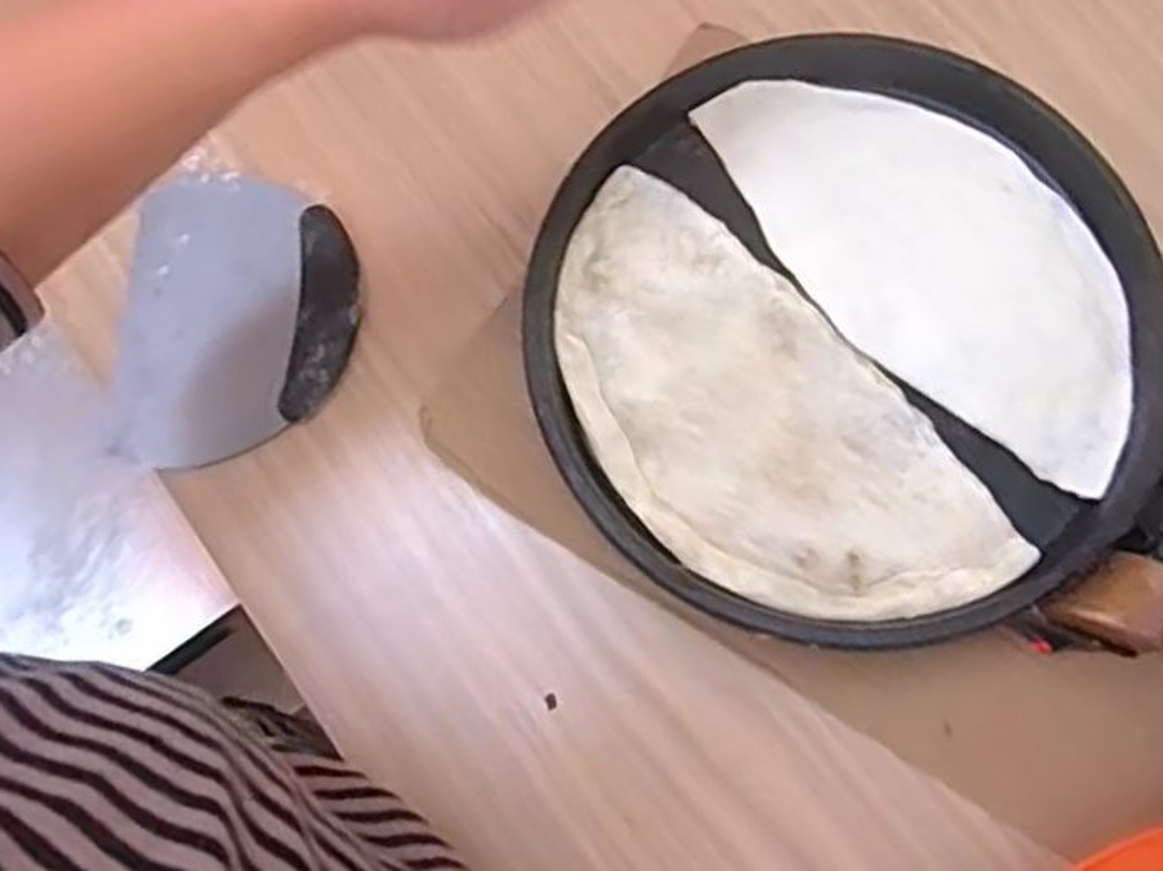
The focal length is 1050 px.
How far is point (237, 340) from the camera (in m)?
0.518
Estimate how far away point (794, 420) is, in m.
0.460
